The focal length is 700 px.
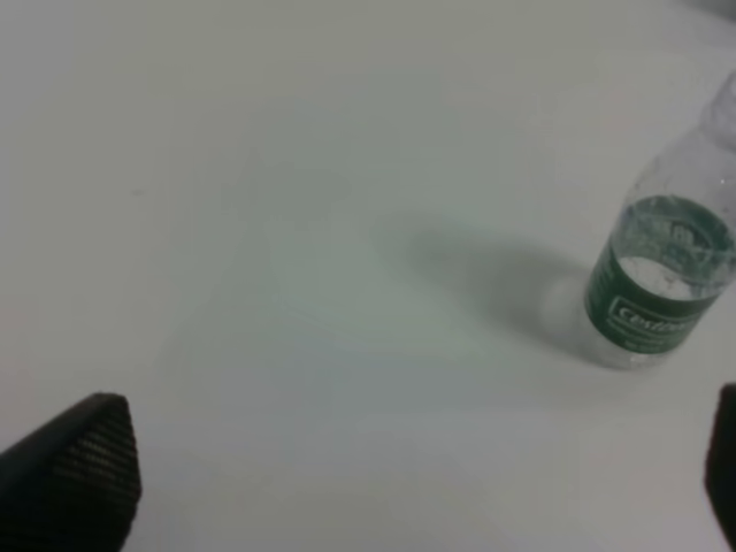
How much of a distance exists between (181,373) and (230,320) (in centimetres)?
4.2

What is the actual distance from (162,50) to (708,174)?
445 mm

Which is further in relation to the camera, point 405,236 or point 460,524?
point 405,236

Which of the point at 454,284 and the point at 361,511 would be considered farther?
the point at 454,284

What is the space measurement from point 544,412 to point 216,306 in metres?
0.199

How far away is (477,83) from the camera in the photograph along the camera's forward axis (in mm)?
550

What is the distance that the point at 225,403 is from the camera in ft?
1.251

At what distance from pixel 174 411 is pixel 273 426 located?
0.055m

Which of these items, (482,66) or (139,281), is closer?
(139,281)

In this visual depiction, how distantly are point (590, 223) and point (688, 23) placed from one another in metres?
0.254

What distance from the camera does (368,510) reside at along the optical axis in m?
0.343

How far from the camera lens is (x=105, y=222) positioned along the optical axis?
46.5cm

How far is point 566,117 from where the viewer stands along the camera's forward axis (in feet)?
1.719

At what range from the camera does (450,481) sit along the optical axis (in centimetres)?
35.2

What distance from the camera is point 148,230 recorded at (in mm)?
461

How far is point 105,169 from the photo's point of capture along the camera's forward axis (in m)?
0.495

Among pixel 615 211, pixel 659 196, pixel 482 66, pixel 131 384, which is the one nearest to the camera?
pixel 659 196

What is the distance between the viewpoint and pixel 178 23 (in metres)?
0.598

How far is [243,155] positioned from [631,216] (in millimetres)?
284

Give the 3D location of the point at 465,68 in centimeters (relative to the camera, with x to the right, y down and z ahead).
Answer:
(7.8, -16.2, 56.2)

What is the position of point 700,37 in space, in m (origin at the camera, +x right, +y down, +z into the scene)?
(0.275, -0.193, 0.583)

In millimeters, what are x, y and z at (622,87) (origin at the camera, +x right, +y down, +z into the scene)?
(197, -142, 544)

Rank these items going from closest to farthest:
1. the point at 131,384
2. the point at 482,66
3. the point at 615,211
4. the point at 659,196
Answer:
1. the point at 659,196
2. the point at 131,384
3. the point at 615,211
4. the point at 482,66
